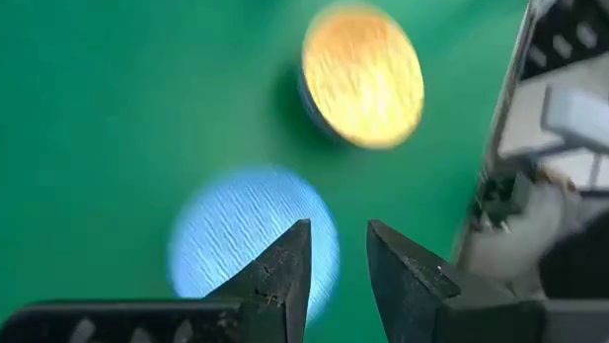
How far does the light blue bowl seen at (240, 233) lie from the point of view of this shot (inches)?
Around 9.0 inches.
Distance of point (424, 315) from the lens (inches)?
Around 2.5 inches.
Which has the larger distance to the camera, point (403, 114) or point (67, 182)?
Point (403, 114).
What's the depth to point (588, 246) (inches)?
Around 22.7 inches.
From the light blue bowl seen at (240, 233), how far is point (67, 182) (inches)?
Around 5.1 inches.
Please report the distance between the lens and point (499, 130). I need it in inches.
Around 16.7 inches.
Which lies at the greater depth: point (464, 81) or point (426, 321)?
Point (464, 81).
